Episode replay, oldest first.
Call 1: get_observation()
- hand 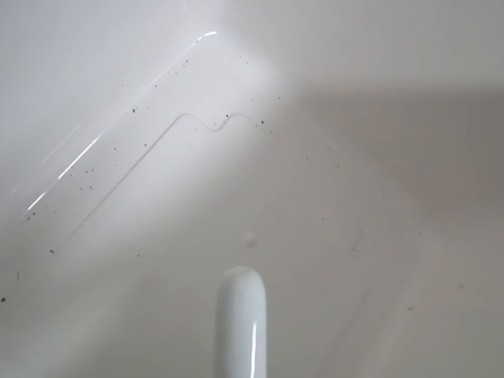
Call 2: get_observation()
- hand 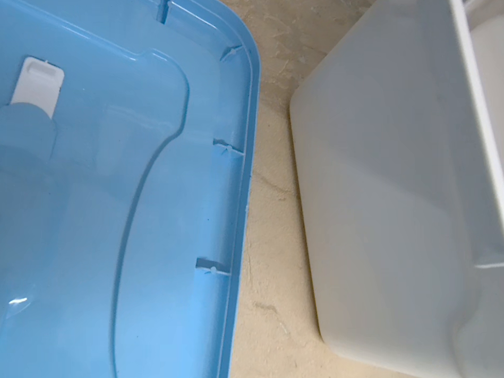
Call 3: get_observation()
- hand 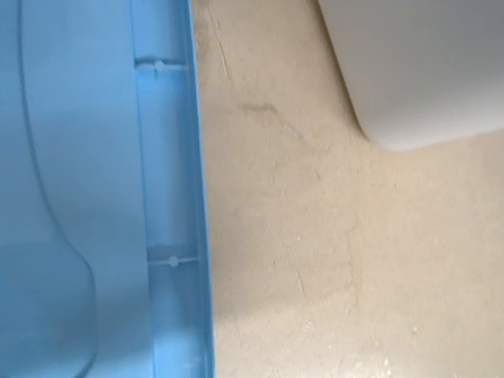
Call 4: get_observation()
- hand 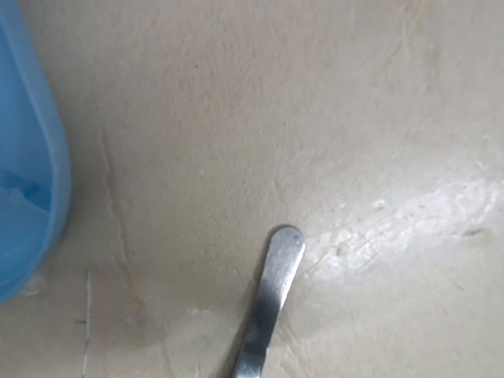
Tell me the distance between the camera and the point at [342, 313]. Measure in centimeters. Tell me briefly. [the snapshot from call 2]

Estimated at 21.8 centimetres.

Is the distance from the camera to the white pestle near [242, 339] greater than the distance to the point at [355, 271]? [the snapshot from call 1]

Nope.

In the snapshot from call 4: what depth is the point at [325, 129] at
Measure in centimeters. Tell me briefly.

9.8 centimetres.

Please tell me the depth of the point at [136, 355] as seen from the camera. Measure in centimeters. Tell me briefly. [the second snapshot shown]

Roughly 17.5 centimetres.

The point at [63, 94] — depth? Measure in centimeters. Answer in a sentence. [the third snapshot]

That's 14.2 centimetres.

